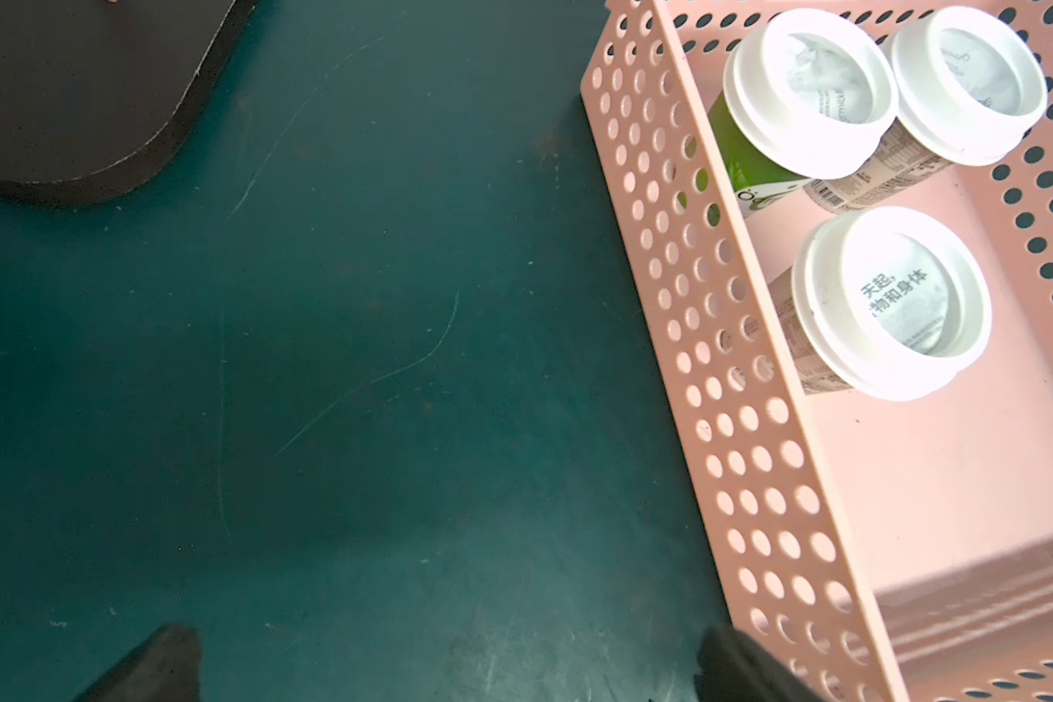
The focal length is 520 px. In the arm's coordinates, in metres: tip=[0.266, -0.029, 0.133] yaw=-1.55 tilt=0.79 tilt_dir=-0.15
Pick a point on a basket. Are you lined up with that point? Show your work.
Basket: at (973, 493)
Going straight down, the gripper lands at: (402, 596)
Offset right in the picture: about 0.286 m
Offset up in the picture: about 0.039 m
Picture right, in the arm's axes = (cos(yaw), sin(yaw)) = (cos(-1.55), sin(-1.55)) = (0.021, -1.000)
Picture up, in the arm's axes = (-sin(yaw), cos(yaw)) = (1.000, 0.021)
Move = offset right * picture right + offset up * picture up = 0.286 * (0.021, -1.000) + 0.039 * (1.000, 0.021) = (0.045, -0.285) m
Goal = tip + move = (0.266, -0.029) + (0.045, -0.285) = (0.311, -0.314) m
Length of the move = sqrt(0.045^2 + (-0.285)^2) = 0.289 m
Lined up (within 0.02 m)? 0.289 >= 0.02, so no
